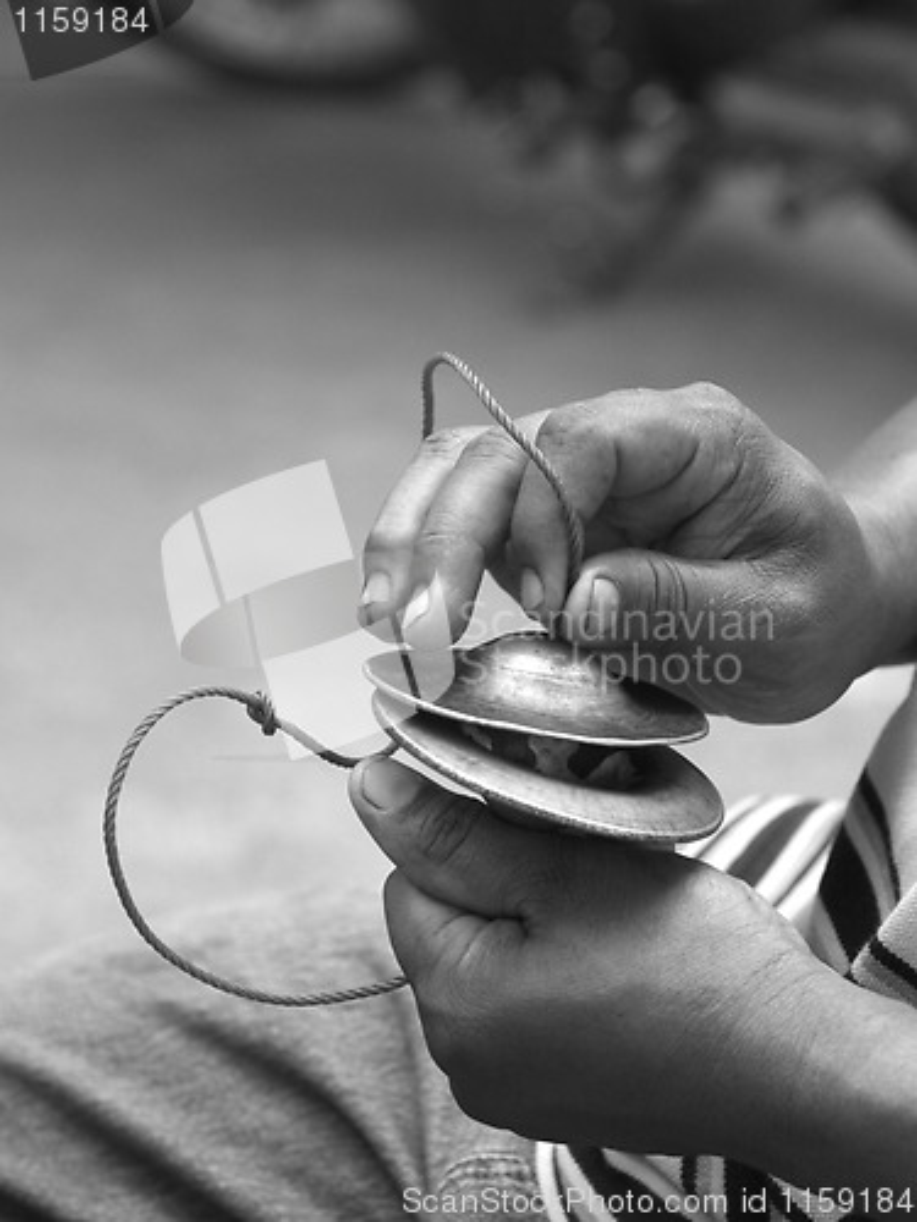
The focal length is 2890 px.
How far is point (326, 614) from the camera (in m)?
0.645
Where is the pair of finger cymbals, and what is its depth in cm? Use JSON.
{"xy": [551, 736], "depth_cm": 55.4}
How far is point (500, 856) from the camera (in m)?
0.580
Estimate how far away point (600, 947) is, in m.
0.579
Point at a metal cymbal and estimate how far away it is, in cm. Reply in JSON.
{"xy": [558, 800], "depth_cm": 54.5}
